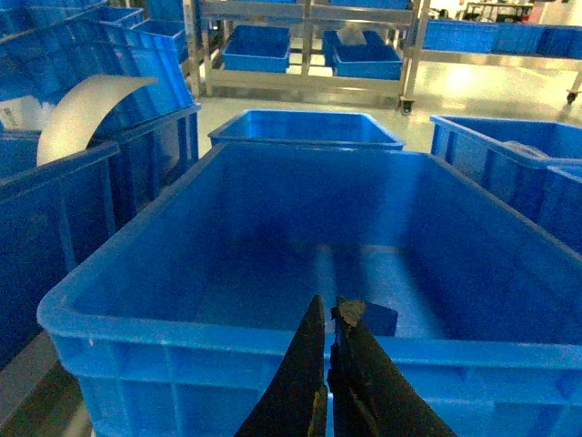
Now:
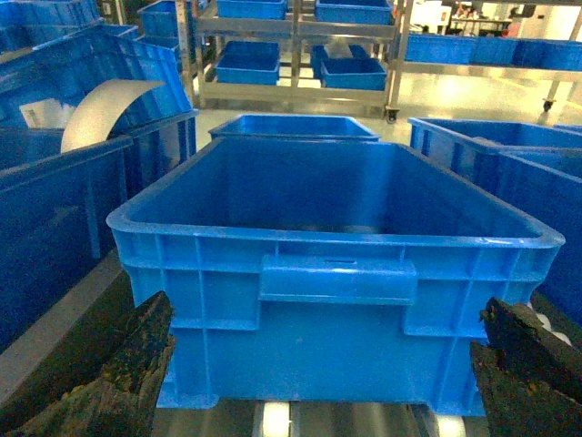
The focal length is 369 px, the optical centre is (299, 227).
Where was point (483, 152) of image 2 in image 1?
[524, 165]
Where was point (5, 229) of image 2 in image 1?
out of view
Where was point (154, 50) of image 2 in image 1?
[150, 38]
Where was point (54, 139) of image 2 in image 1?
[31, 145]
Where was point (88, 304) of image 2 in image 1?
[53, 361]
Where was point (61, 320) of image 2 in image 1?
[15, 386]
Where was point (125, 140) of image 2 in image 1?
[109, 148]
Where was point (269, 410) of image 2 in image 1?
out of view
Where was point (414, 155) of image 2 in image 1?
[449, 172]
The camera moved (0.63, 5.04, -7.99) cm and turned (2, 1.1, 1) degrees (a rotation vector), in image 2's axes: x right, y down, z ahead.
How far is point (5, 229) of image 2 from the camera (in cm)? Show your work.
Same point in image 1: out of view, so can't triangulate
Depth: about 34.3 cm
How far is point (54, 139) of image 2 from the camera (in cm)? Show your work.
Same point in image 1: (31, 145)
Lens distortion: small
With the camera's turn undone = (31, 145) rotated by (-2, -1.1, -1) degrees = (21, 162)
Parallax in x = 21 - 54 = -33 px
Pixels from centre = 21 - 299 = -278 px
Depth = (focal length * move right - pixels from centre * move ahead) / parallax = (369 * 0.63 - (-278) * (-7.99)) / (-33) = (232.47 - 2221.22) / (-33) = -1988.75 / (-33) = 60.3 cm
